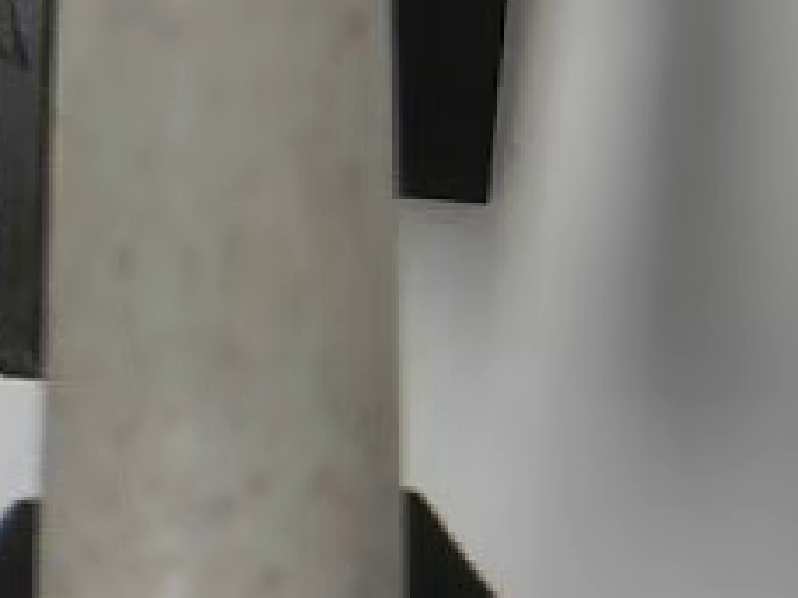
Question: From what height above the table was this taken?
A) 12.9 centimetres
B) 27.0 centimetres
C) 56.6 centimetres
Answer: B)

